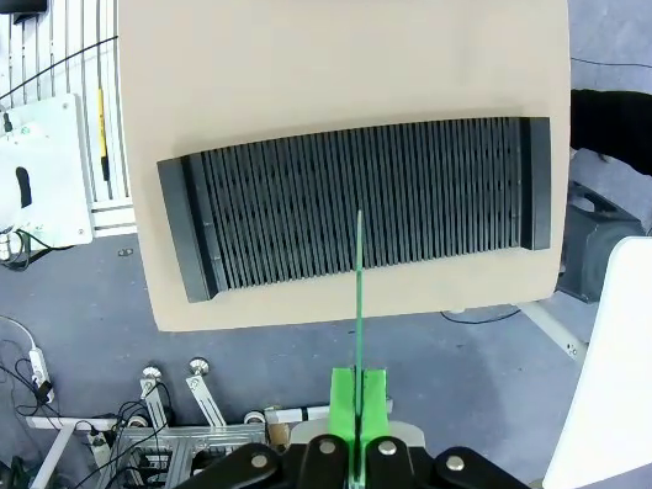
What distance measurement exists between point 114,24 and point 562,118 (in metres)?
0.691

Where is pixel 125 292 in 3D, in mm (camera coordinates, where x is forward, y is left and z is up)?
(1484, 732, -165)

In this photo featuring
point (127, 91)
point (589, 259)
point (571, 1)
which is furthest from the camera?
point (571, 1)

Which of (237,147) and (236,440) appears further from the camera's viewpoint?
(236,440)

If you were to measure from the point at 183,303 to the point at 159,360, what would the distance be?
114.3cm

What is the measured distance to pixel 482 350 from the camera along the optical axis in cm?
170.0

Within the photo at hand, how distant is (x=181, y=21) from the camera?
0.477 m

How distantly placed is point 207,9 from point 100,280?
4.153ft

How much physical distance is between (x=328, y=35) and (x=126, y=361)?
1.495m

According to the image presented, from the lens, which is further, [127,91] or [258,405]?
[258,405]

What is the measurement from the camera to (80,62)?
594 mm

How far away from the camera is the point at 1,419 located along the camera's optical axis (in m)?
1.605

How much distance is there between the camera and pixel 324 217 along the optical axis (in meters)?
0.541

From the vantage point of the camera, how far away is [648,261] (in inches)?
25.01

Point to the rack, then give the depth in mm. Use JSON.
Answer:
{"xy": [264, 208], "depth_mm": 532}

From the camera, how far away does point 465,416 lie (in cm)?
179.9

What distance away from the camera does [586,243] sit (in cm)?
113.9

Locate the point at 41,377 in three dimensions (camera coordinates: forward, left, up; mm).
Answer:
(1522, 1206, -532)
